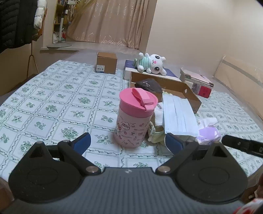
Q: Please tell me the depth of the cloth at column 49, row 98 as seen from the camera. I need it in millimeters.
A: Somewhere near 401 millimeters.
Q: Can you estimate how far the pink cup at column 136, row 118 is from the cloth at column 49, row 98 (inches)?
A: That's roughly 13.8 inches.
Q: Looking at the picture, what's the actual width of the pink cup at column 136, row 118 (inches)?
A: Around 3.1 inches, I'd say.
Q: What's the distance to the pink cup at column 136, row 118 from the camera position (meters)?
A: Roughly 0.263 meters.
